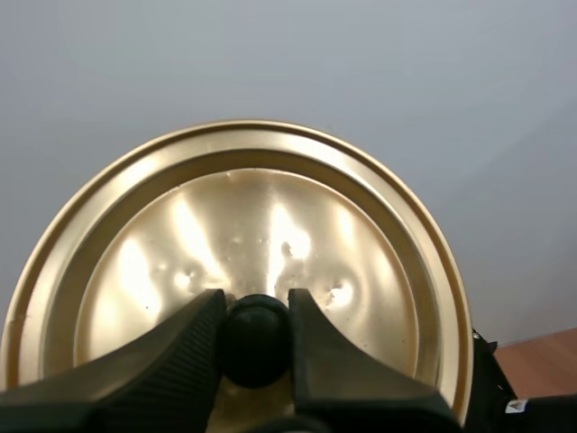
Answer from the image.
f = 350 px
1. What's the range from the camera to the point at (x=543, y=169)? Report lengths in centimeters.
I'd say 45.3 centimeters.
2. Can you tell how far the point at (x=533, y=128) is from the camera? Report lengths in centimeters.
The point at (x=533, y=128) sits about 41.8 centimeters away.
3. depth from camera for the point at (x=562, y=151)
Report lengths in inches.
About 17.7 inches from the camera.
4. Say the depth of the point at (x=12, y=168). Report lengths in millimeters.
I'd estimate 263 millimeters.
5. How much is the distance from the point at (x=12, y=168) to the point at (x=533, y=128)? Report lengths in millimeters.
About 529 millimeters apart.
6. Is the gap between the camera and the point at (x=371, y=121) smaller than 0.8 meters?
Yes.
